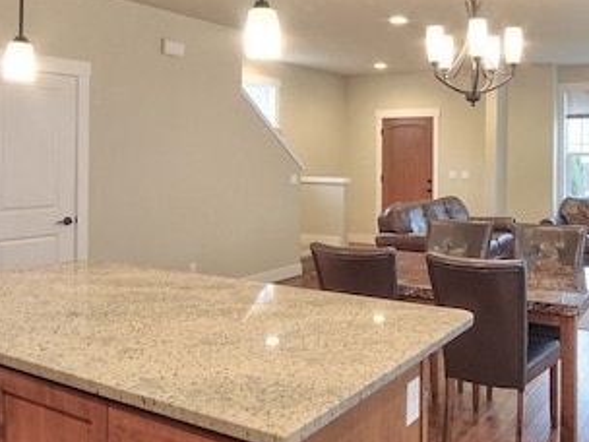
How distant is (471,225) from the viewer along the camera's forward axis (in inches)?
154

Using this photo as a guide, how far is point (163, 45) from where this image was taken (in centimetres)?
540

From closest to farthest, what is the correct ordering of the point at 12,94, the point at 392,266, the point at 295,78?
the point at 392,266 → the point at 12,94 → the point at 295,78

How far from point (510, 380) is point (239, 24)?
4.23 meters

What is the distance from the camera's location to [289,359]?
1543mm

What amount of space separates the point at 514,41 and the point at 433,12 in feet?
5.77

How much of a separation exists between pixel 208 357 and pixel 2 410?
1.84ft

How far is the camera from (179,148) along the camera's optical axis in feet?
18.4

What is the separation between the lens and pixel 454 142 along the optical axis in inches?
346

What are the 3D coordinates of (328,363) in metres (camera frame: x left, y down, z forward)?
(-0.09, 0.33, 1.49)

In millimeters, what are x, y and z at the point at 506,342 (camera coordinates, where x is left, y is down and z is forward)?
(-929, 531, 2646)

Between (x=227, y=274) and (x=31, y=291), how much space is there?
3693mm

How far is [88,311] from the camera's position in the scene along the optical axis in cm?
210

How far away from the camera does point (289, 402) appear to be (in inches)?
50.6

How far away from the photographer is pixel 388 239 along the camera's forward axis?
19.6 feet

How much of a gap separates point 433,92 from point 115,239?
538cm

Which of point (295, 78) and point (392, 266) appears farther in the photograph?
point (295, 78)

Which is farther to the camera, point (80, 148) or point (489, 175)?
point (489, 175)

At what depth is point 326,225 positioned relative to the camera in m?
8.46

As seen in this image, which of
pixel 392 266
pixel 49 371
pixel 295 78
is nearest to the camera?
pixel 49 371

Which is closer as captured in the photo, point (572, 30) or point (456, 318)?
point (456, 318)

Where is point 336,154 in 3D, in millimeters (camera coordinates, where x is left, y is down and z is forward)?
(-677, -1049, 9653)

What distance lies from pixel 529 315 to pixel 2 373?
2051 mm
